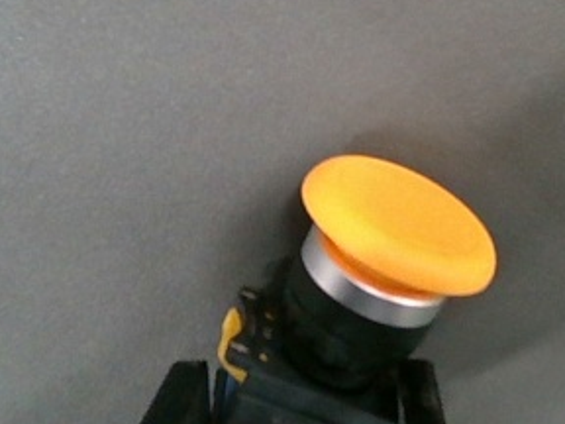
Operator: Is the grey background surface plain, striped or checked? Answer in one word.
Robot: Plain
Operator: I want to know how far pixel x=83, y=258 is from the camera. Use centimetres.
Robot: Roughly 16.8 centimeters from the viewpoint.
Operator: Which is the closer of the two, pixel x=65, y=291 or pixel x=238, y=397?
Robot: Pixel x=238, y=397 is nearer the lens.
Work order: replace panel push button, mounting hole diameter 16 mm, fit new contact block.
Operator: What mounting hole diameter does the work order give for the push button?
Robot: The work order gives a mounting hole diameter of 16 mm.
Operator: As seen in the photo, which lies farther from the camera: pixel x=108, y=240 or the yellow button at x=379, y=262?
Robot: Pixel x=108, y=240, I'd say.
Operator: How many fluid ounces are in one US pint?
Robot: 16 US fluid ounces
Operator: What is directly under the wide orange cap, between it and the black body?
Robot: A silver metal-looking ring is directly under the orange cap.
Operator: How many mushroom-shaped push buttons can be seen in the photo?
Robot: There is one mushroom-shaped push button.
